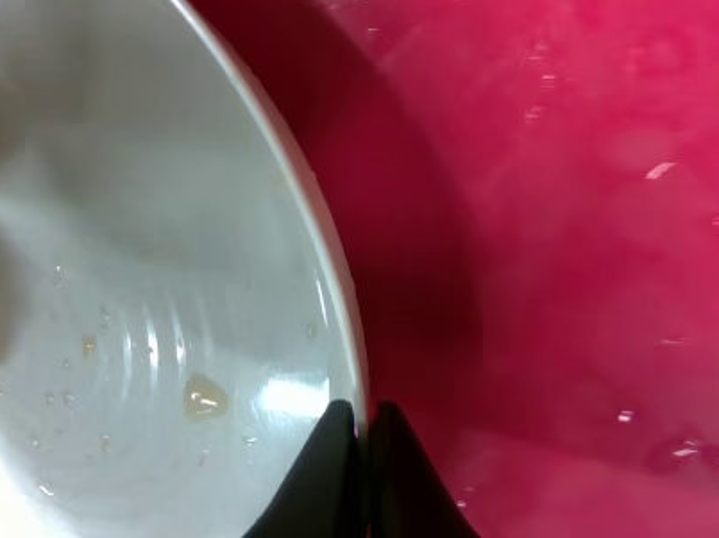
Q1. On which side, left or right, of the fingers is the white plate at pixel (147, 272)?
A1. Left

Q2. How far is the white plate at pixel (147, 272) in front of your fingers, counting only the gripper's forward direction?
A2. 2.6 centimetres

